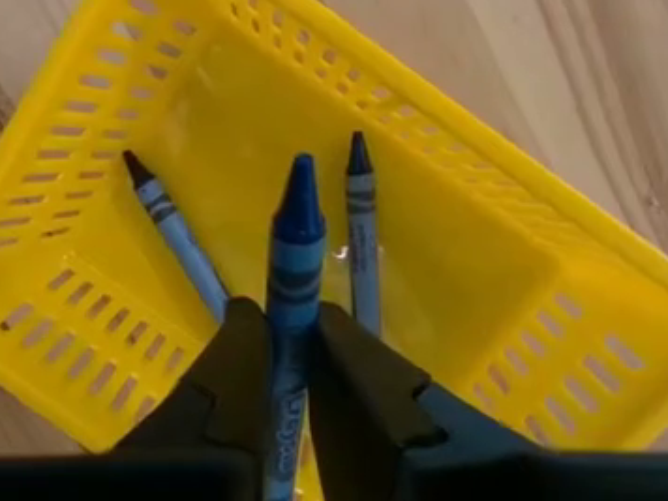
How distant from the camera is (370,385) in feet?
0.25

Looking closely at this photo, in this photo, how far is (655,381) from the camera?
0.477ft

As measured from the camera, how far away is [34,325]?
15.2 cm

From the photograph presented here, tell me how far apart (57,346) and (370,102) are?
104 millimetres

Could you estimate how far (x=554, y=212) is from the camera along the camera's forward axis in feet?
0.45

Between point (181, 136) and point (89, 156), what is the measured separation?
0.03 m

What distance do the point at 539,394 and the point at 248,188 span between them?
0.10 meters

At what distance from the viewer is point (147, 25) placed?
138 mm

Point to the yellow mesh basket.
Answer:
[98, 130]

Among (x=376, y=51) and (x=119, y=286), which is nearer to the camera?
(x=376, y=51)

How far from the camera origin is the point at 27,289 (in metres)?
0.16

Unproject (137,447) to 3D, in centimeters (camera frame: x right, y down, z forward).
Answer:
(-1.9, 1.9, 5.7)

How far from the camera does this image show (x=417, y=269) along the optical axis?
191 millimetres

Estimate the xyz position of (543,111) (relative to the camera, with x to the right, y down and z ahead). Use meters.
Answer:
(0.059, -0.040, 0.183)

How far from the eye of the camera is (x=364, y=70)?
0.409 ft

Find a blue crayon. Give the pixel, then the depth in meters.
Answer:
[293,291], 0.091 meters

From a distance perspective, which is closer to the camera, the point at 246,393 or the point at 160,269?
the point at 246,393

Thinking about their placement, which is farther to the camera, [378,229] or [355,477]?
[378,229]

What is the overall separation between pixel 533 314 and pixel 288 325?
0.12 m
